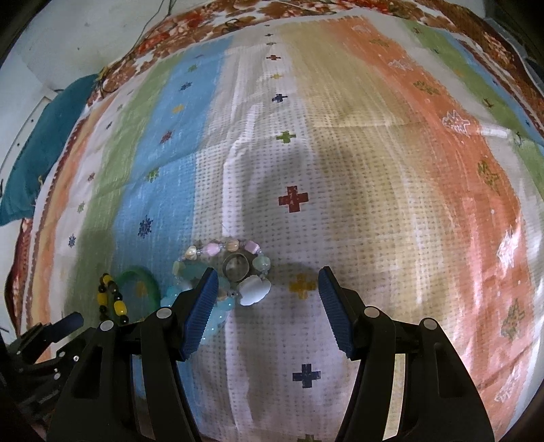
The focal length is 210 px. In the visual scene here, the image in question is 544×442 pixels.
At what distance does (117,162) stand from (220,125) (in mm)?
179

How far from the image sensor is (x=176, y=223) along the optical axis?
16.4 cm

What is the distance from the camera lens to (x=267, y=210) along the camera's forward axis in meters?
0.145

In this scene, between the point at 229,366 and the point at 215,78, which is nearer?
the point at 229,366

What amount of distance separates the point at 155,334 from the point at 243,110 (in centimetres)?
20.5

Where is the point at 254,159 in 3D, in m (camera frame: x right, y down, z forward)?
(-0.013, -0.051, 0.164)

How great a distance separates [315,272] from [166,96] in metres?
0.333

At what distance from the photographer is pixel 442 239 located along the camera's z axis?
110 millimetres

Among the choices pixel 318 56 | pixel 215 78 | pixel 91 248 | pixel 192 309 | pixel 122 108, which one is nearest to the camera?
pixel 192 309

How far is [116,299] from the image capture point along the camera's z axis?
14.0 centimetres

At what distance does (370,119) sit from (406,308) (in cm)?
15.3

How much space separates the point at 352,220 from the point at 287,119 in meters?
0.108

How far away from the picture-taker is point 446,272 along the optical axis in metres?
0.102

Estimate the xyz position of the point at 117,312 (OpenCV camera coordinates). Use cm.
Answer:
(-13.4, 7.8, 13.3)

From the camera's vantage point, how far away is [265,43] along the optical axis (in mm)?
258

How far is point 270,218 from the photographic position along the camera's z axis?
143 millimetres

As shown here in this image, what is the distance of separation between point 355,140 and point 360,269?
0.099 meters

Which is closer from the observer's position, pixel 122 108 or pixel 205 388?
pixel 205 388

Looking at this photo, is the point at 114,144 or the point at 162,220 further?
the point at 114,144

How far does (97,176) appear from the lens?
0.242m

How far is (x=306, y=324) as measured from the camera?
114 millimetres

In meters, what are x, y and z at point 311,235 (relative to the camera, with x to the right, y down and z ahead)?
(0.025, 0.008, 0.132)

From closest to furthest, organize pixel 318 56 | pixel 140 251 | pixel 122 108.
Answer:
pixel 140 251
pixel 318 56
pixel 122 108
